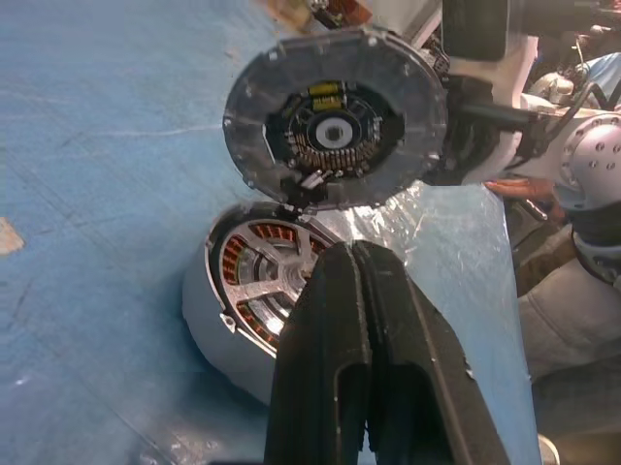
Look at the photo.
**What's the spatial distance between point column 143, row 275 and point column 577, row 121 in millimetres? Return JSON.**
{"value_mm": 276}

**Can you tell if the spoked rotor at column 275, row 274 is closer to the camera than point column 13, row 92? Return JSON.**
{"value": true}

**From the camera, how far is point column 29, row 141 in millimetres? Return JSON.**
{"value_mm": 174}

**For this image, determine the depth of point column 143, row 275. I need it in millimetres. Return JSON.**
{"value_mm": 159}

